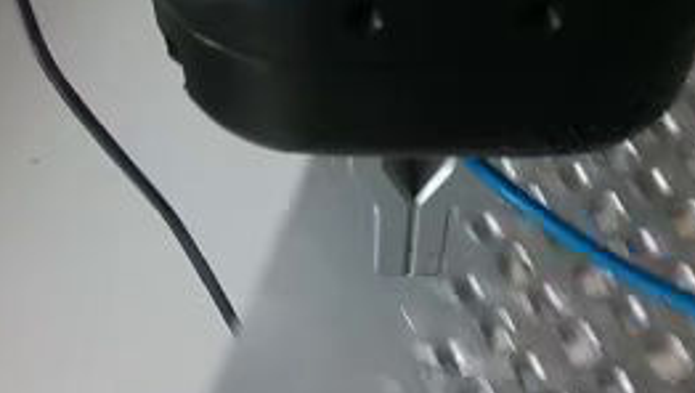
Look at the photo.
Operator: how far away is the point at (648, 237) from the camera in this shot
Robot: 0.206 meters.
Operator: camera-to-point at (301, 288) minus camera-to-point at (675, 341)?
Robot: 0.038 meters.
Operator: i need the depth for the point at (656, 150)
Robot: 0.221 meters.
Operator: I'd like the distance from the camera to the point at (691, 171).
Robot: 0.214 meters.
Operator: Judging from the image, how far is the point at (656, 150) from the point at (680, 224)?
Robot: 0.025 meters.
Operator: In the actual world, the point at (648, 237) is how far from the point at (675, 341)?
Robot: 0.029 meters.
Operator: Estimate how far from the lens the point at (680, 224) is.
Robot: 0.206 meters.
